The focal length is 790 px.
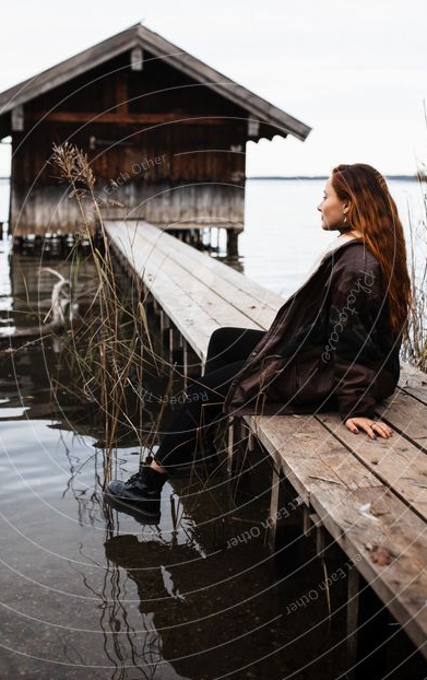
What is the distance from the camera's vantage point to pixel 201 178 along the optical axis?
15.3 m

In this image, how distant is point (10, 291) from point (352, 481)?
1057 centimetres

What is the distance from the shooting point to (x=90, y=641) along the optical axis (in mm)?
3048

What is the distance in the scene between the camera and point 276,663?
288 centimetres

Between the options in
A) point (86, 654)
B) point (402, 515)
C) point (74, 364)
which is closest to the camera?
point (402, 515)

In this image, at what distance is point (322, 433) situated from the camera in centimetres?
307

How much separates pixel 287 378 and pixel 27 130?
12.4 m

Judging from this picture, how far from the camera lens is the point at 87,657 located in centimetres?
293

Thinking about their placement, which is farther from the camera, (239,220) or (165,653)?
(239,220)

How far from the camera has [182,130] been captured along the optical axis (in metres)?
14.9

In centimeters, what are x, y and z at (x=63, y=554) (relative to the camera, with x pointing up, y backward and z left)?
(-100, -374, 70)

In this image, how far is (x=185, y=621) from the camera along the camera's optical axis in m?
3.20

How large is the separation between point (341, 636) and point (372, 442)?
0.76m

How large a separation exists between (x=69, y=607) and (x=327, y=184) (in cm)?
202

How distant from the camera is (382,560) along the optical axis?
2090 mm

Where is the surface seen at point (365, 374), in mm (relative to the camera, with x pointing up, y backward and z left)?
(-129, -3014, -573)

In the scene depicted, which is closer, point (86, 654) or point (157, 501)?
point (86, 654)

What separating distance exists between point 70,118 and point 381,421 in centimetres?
1188

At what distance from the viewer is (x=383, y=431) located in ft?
9.80

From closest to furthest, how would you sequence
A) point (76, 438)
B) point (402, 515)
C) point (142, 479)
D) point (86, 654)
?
1. point (402, 515)
2. point (86, 654)
3. point (142, 479)
4. point (76, 438)

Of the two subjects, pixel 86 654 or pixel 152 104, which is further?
pixel 152 104

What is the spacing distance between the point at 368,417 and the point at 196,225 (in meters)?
12.7

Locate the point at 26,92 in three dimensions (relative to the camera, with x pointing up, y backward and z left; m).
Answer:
(3.91, -12.41, 2.95)
